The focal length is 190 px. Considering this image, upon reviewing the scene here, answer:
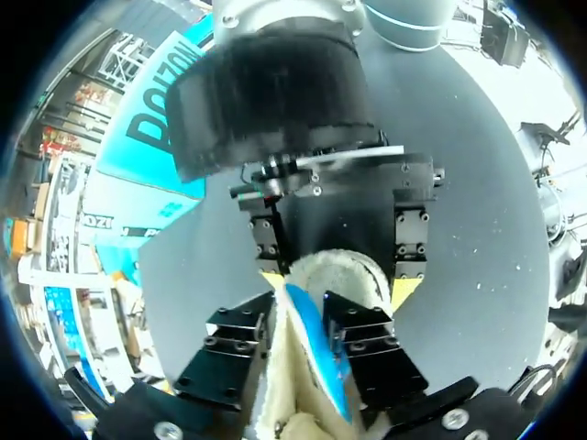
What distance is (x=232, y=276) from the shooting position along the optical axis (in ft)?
0.649

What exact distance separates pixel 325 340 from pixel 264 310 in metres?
0.035

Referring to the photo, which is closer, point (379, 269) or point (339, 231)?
point (379, 269)

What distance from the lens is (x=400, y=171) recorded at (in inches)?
3.17

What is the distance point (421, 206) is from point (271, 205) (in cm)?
9.8

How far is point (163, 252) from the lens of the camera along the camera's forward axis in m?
0.270

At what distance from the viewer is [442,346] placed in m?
0.105

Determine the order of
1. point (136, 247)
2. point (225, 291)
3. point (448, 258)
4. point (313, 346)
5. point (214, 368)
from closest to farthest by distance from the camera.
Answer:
point (214, 368) < point (313, 346) < point (448, 258) < point (225, 291) < point (136, 247)

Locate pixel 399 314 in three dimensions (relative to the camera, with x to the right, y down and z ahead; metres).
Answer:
(0.079, 0.071, 0.127)

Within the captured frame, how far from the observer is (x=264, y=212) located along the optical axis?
13.5 cm

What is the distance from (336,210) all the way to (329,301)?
8.3 centimetres

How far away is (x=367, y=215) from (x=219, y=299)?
184 millimetres

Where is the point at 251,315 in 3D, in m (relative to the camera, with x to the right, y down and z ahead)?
(-0.023, 0.043, 0.083)

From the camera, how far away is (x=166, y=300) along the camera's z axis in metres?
0.258

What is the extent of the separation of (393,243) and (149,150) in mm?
258

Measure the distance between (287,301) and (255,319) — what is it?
32 millimetres

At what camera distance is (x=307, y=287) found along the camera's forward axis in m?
0.117

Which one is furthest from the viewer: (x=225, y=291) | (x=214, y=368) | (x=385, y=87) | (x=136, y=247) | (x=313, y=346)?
(x=136, y=247)

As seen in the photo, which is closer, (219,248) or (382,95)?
(382,95)

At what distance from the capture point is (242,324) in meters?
0.074

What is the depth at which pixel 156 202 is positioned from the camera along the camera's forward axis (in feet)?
0.624

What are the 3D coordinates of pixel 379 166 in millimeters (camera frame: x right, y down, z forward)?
(37, -28, 83)

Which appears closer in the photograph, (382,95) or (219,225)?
(382,95)
